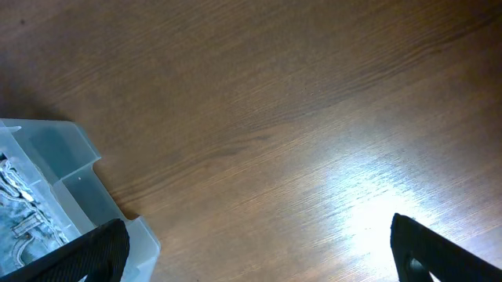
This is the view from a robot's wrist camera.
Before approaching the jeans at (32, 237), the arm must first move 24.2 cm left and 14.5 cm down.
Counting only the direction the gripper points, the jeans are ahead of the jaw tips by 13.7 cm.
